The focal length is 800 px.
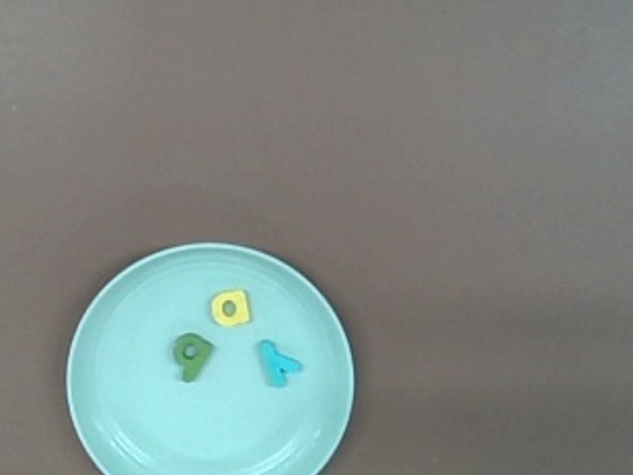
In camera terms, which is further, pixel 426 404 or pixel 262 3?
pixel 426 404

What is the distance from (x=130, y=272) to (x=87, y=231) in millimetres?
48

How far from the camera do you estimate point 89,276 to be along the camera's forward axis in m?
0.55

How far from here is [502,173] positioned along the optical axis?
573 mm

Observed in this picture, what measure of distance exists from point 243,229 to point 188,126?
0.08 meters

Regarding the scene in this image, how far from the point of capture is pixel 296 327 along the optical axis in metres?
0.56

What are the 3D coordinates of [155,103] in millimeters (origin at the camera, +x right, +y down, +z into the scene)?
(-111, -92, 538)

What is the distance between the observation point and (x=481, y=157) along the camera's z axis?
22.41 inches

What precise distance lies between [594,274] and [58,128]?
1.275 ft

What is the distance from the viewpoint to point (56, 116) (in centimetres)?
53.1

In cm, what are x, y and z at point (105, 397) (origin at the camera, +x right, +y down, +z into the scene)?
(-15.1, 11.5, 55.6)

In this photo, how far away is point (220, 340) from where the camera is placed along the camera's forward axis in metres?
0.56

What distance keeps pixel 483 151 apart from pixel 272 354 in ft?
0.67

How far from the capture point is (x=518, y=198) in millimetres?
576

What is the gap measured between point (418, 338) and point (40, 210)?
0.927ft

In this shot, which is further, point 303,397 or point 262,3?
point 303,397

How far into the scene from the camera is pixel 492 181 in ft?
1.88

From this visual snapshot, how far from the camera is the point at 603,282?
0.59 meters

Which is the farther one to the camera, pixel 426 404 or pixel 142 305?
pixel 426 404

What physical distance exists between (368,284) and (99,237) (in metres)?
0.19

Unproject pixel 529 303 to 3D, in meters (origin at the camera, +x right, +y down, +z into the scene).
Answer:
(0.147, 0.046, 0.588)
